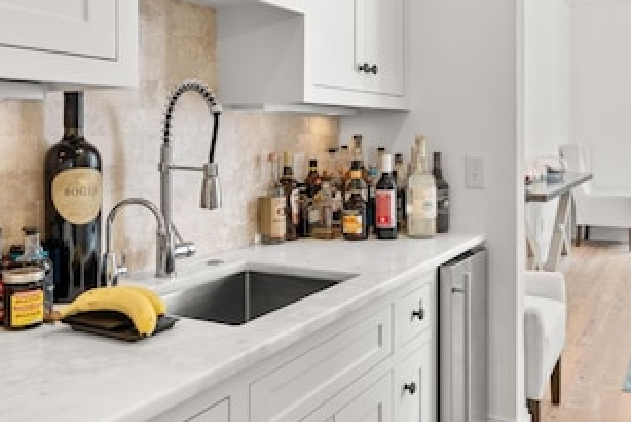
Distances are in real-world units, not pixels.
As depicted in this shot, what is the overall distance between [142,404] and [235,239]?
122 cm

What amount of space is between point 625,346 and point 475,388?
202cm

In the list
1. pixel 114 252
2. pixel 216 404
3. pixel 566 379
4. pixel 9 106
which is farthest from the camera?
pixel 566 379

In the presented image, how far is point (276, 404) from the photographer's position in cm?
134

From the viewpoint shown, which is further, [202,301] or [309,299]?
[202,301]

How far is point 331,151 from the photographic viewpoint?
100 inches

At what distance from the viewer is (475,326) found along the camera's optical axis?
91.7 inches

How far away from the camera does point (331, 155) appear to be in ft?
8.45

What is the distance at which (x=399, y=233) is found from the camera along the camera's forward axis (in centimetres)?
243

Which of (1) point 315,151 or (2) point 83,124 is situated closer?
(2) point 83,124

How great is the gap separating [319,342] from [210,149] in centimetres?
72

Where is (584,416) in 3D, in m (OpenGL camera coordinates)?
(1.24, -0.94, -2.97)

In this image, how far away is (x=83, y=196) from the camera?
1.52m

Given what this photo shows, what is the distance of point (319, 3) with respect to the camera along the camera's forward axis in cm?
195

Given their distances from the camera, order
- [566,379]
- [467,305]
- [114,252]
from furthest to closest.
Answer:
[566,379]
[467,305]
[114,252]

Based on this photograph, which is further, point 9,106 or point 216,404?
point 9,106

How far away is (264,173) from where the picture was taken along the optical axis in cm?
230

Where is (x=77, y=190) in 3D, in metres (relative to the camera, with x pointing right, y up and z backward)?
(-0.52, 0.05, -1.51)

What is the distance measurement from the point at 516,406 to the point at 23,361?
181 cm

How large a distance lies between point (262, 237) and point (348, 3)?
85cm

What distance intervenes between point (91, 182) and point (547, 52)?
5.61 metres

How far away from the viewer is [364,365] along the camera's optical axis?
165 centimetres

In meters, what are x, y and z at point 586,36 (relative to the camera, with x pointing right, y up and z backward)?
(3.17, 2.04, -7.13)
